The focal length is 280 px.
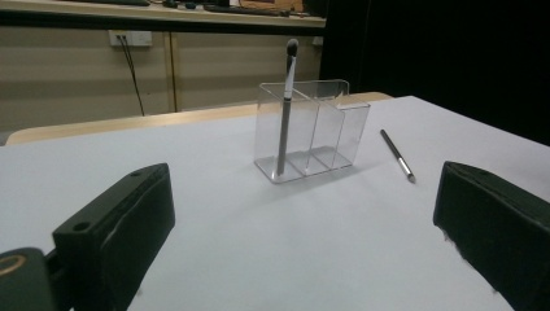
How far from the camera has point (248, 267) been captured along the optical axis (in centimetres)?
22.5

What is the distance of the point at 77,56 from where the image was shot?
117.8 centimetres

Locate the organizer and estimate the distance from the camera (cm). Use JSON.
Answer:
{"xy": [324, 130], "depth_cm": 31.8}

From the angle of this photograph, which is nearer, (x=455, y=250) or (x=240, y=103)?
(x=455, y=250)

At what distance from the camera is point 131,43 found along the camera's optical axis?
125.4cm

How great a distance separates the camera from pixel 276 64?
176.9cm

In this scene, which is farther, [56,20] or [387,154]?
[56,20]

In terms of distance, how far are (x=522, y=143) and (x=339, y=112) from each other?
0.43 m

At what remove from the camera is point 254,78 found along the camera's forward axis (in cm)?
172.7

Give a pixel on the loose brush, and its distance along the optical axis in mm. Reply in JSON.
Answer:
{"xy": [397, 156], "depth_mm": 412}

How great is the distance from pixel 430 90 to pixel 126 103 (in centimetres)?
140.7

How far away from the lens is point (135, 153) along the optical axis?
0.35m

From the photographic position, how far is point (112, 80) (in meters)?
1.29

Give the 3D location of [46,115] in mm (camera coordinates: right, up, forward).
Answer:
(-1002, 173, 1217)

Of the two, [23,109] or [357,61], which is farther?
[357,61]

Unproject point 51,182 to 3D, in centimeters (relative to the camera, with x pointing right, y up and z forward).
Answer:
(-23.3, -2.7, 28.9)

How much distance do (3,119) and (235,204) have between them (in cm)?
138.7

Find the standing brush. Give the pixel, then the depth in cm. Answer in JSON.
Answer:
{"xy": [286, 108], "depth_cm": 27.7}

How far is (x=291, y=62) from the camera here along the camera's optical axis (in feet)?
0.83

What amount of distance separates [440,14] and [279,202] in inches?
47.94
